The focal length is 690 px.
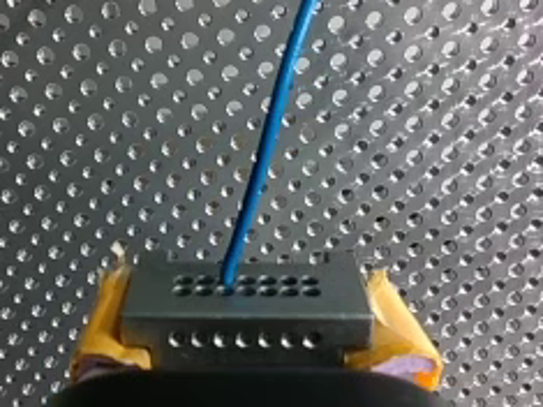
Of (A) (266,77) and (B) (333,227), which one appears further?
(B) (333,227)

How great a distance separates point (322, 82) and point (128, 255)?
159 mm

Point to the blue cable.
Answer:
(280,98)

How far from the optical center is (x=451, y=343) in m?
0.459

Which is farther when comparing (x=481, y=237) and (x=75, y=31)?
(x=481, y=237)

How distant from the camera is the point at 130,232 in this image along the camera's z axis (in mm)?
420

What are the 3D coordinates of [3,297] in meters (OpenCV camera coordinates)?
(-0.170, 0.060, 0.436)

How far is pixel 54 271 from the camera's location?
16.92 inches

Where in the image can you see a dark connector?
(248,306)

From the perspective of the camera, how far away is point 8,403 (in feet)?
1.540

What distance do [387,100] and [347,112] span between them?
22 millimetres

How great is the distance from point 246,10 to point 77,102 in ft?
0.354

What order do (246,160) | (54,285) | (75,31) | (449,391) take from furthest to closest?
(449,391)
(54,285)
(246,160)
(75,31)

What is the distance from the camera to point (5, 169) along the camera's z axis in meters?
0.402

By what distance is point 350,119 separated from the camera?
396 mm

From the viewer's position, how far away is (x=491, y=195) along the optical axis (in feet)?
1.370

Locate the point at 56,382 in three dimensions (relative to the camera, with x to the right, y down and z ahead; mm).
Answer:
(-144, 120, 463)

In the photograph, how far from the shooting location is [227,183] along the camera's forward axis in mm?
410

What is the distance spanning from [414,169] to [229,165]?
0.108m
